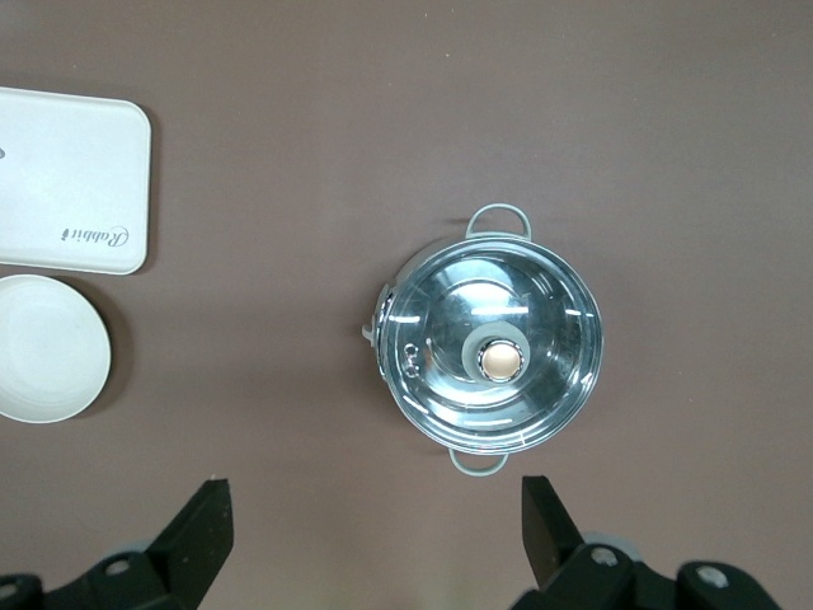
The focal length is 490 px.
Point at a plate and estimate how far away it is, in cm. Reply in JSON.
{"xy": [55, 342], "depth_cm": 65.5}
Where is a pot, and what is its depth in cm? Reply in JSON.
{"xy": [484, 333], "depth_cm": 50.2}
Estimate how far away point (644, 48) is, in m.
0.621
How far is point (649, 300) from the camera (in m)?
0.661
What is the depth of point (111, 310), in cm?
65.6
